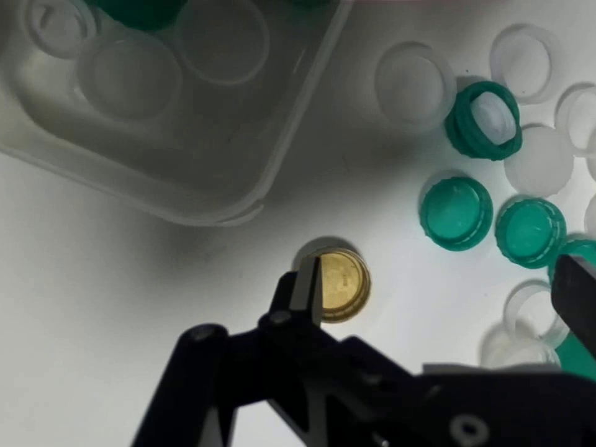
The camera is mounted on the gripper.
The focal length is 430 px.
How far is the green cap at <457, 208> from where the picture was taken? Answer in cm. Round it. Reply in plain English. Looking through the camera, the green cap at <457, 208> is about 24 cm away.
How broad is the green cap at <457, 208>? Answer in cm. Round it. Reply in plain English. Measured across, the green cap at <457, 208> comes to 4 cm.
